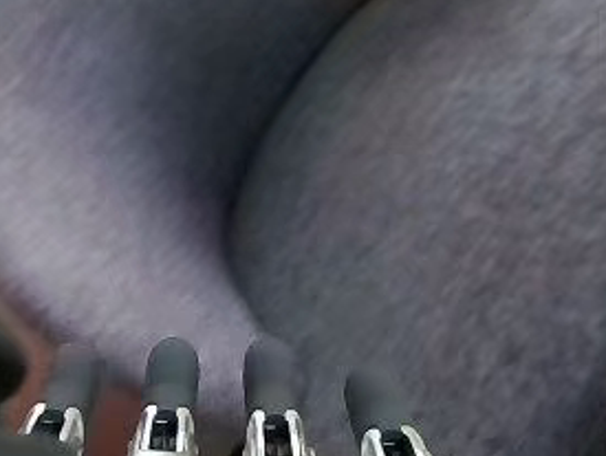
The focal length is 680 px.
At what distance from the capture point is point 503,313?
1.557ft

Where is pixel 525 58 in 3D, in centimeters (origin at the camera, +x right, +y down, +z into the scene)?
(17.2, -13.5, 58.3)

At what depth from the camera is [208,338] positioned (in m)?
0.580

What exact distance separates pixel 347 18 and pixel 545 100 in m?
0.418

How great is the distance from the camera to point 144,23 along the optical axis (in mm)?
865

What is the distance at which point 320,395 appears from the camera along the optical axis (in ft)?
1.843

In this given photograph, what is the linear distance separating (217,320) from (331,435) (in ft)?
0.492

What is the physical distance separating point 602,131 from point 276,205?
36.3cm

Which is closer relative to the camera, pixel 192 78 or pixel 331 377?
pixel 331 377

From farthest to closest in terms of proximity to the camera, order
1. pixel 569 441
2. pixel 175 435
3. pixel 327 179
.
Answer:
pixel 327 179
pixel 569 441
pixel 175 435

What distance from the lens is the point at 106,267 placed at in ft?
2.006

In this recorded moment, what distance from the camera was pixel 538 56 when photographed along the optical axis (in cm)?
57.3

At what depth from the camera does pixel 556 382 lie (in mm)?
437

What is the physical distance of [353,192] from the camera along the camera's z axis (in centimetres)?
66.6

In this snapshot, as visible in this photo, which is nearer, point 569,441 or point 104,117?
point 569,441

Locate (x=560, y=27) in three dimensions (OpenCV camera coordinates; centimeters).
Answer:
(19.4, -15.5, 57.2)

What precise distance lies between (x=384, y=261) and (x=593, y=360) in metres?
0.183

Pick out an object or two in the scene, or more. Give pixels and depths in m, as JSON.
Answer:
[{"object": "chair seat", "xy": [578, 219], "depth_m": 0.474}]
